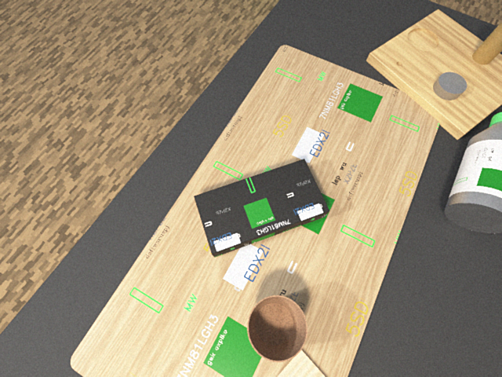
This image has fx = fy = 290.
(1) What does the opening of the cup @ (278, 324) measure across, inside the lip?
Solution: around 5.2 centimetres
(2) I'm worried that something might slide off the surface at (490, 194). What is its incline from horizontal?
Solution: around 20°
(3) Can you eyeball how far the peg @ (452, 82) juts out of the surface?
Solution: around 1.3 centimetres
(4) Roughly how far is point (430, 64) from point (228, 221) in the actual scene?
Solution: around 36.2 centimetres
